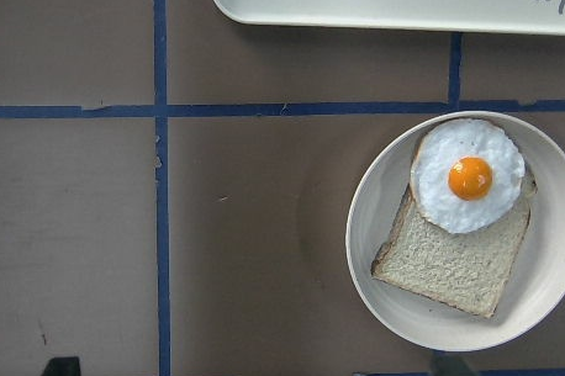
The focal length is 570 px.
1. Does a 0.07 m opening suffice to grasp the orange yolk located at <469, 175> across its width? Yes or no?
Yes.
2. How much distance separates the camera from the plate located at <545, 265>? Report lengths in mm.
477 mm.
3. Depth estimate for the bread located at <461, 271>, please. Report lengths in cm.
47.0 cm.
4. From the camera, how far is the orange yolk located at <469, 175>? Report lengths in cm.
44.1 cm.
